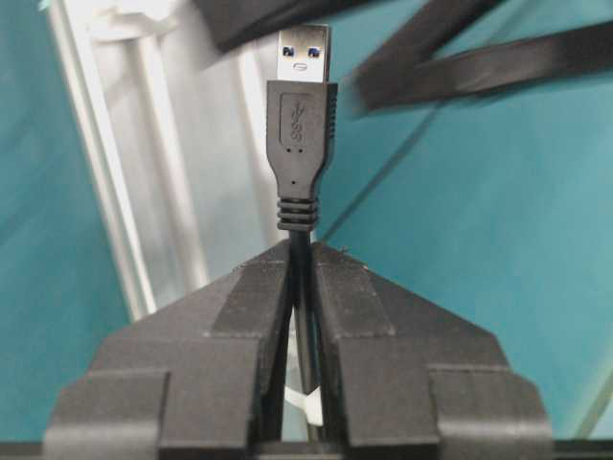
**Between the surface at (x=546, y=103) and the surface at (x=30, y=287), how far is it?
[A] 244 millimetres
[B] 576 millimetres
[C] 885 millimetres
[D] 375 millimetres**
A

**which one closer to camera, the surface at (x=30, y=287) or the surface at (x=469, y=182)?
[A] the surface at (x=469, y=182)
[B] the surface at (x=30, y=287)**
B

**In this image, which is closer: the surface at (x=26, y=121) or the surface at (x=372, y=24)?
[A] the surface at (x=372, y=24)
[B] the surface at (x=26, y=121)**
B

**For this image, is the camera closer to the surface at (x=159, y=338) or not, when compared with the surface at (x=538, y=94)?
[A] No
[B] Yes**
B

